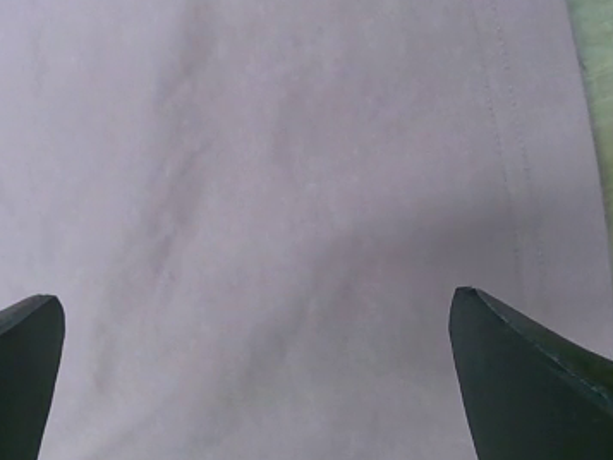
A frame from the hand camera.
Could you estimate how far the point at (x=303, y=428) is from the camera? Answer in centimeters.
23.8 centimeters
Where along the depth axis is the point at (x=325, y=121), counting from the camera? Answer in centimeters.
21.9 centimeters
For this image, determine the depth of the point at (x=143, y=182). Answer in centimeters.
24.5 centimeters
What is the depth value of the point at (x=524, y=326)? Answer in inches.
4.6 inches
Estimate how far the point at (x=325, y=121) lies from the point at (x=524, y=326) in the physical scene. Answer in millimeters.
118 millimeters
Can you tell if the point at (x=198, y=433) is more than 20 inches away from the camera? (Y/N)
N
